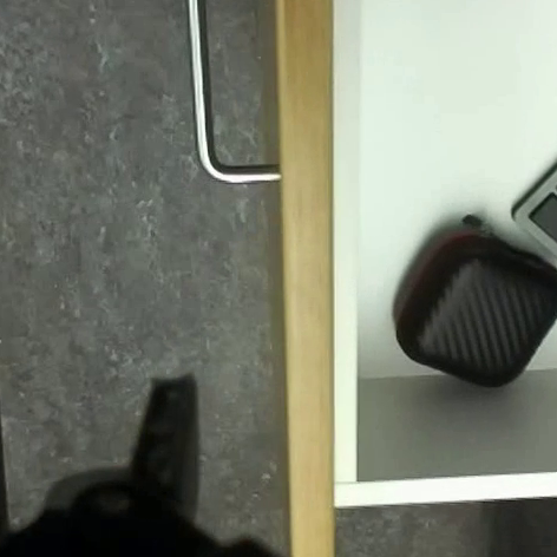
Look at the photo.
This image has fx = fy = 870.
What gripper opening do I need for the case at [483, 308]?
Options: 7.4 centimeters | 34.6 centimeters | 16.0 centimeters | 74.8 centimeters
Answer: 7.4 centimeters
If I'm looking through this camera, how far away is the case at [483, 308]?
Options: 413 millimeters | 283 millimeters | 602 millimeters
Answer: 413 millimeters
